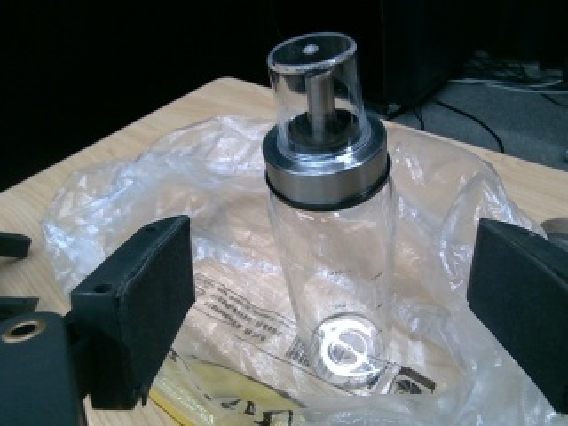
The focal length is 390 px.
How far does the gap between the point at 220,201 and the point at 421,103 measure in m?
1.54

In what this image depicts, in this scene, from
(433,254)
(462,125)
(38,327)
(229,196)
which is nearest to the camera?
(38,327)

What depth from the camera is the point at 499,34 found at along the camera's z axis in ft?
5.68

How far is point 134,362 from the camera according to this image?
7.0 centimetres

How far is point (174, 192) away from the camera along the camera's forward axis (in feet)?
1.14

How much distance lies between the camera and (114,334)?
66mm

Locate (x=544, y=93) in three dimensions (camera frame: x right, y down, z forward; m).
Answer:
(1.090, -0.503, 1.567)

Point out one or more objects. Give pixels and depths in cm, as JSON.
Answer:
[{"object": "open plastic bag", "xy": [444, 205], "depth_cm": 22.2}]

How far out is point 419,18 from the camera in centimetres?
136.8

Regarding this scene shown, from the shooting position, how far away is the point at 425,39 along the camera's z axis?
1444 millimetres

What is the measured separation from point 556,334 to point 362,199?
8.5 centimetres

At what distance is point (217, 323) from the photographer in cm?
29.4

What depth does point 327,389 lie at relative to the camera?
0.24 m

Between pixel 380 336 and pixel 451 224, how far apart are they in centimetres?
7.2

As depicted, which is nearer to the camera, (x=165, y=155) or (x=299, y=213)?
(x=299, y=213)

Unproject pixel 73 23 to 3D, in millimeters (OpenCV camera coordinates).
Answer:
(-446, -402, 829)

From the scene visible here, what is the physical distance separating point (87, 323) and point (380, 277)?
138 mm

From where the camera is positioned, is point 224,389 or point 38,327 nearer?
point 38,327
